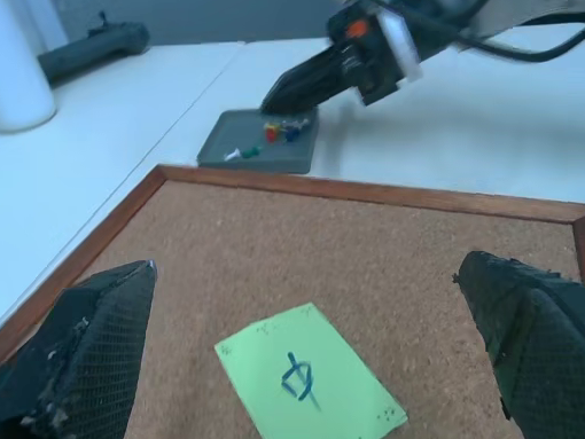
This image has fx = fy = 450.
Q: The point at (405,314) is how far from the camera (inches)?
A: 8.4
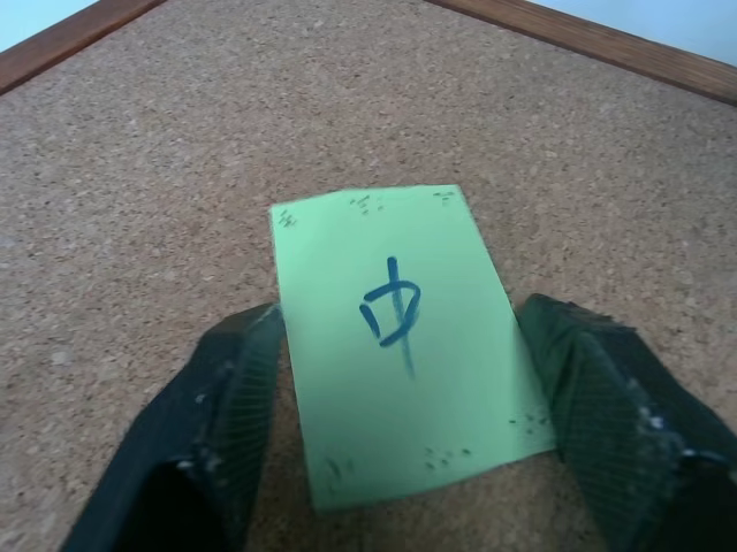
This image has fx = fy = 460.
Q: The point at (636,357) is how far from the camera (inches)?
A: 3.0
